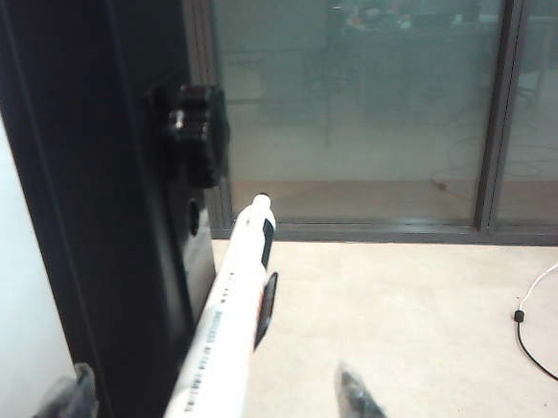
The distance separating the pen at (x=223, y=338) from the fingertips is 0.009 metres.
